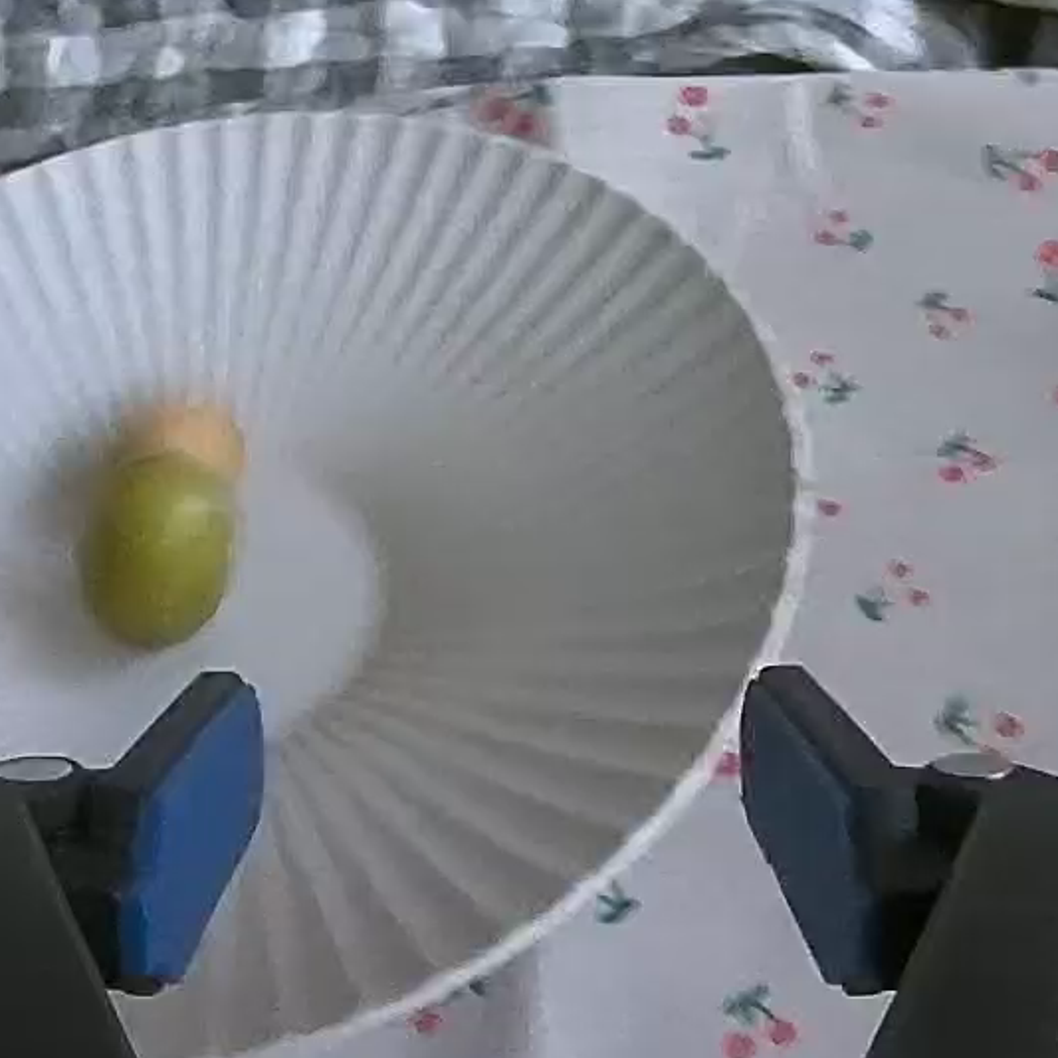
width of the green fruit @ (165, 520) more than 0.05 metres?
No.
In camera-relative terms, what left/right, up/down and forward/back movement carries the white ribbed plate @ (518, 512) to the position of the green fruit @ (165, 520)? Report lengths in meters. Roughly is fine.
Left 0.06 metres, down 0.00 metres, back 0.01 metres.
